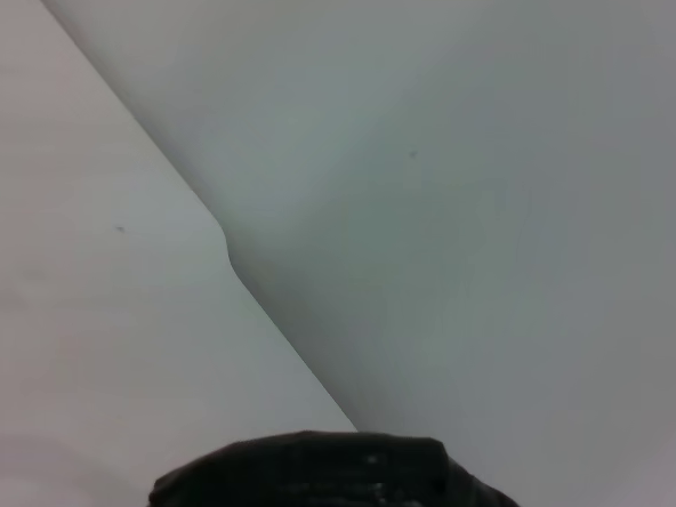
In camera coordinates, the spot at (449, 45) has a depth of 0.46 m.
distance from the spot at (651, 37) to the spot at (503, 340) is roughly 0.20 m
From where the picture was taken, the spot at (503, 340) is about 0.45 m away.
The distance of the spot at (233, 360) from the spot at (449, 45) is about 0.25 m.
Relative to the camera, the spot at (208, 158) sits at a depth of 0.58 m.
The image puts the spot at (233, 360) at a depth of 0.46 m.
